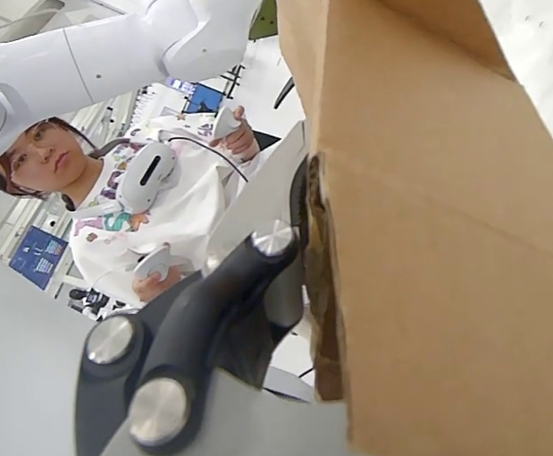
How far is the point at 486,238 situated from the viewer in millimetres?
76

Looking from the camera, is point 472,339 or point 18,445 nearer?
point 472,339

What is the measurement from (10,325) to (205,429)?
0.408 meters

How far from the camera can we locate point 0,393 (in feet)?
1.300

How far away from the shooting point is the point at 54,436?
42.2 centimetres

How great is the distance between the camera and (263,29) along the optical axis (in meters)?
0.984

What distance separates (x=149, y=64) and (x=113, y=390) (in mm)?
474

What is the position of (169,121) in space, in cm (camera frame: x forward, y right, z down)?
(104.9, -26.0, -25.8)

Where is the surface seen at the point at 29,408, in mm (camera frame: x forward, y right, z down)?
(412, -198, 142)

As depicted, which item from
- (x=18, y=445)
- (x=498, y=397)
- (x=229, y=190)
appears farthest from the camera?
(x=229, y=190)

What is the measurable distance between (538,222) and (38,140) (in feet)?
3.267

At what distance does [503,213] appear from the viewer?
8.1 cm

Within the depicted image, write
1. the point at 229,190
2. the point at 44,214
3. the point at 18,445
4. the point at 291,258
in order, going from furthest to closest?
the point at 44,214 > the point at 229,190 > the point at 18,445 > the point at 291,258

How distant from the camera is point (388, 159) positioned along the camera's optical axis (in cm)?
7.6

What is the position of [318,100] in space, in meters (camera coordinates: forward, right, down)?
(0.078, 0.008, -0.024)

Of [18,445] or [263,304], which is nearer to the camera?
[263,304]

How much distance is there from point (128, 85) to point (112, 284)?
1.790ft

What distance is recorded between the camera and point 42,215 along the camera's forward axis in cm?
520.6

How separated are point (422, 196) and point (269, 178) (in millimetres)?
39

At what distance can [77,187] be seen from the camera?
972mm

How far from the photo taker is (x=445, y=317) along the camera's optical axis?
0.216ft

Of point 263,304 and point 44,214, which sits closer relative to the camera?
point 263,304

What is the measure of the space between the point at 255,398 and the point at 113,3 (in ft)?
19.778
